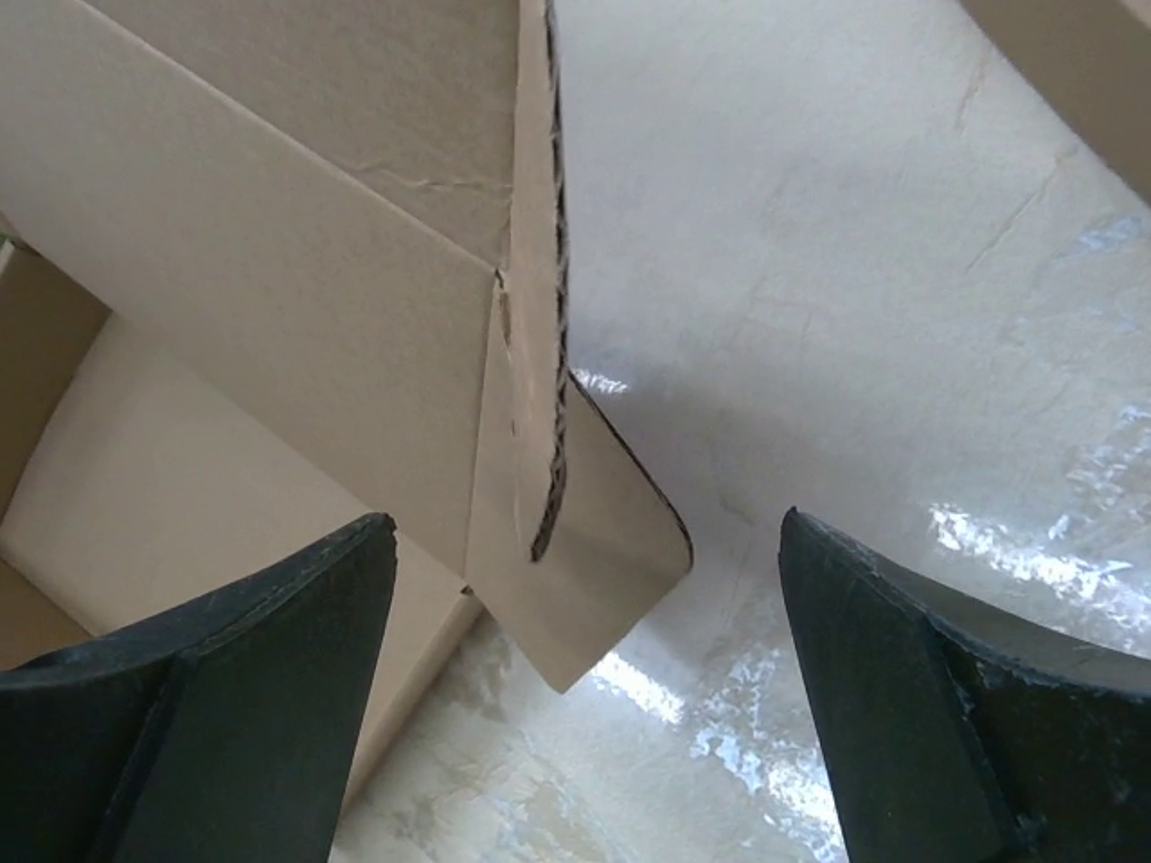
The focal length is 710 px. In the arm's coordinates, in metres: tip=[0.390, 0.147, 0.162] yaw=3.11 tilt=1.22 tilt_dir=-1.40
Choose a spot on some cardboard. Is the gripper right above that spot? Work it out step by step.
Cardboard: pixel (1085, 53)
Where the gripper would land: (773, 586)
Error right in the picture ≈ 0.125 m
Error up in the picture ≈ 0.159 m
Picture right, in the arm's axes = (cos(yaw), sin(yaw)) = (cos(3.11), sin(3.11)) = (-1.000, 0.032)
Picture up, in the arm's axes = (-sin(yaw), cos(yaw)) = (-0.032, -1.000)
Move = error right × picture right + error up × picture up = 0.125 × (-1.000, 0.032) + 0.159 × (-0.032, -1.000) = (-0.130, -0.155) m
Target = tip + move = (0.390, 0.147) + (-0.130, -0.155) = (0.260, -0.008) m
Length of the move = √((-0.130)² + (-0.155)²) = 0.202 m
Lined up (within 0.02 m)? 0.202 ≥ 0.02, so no
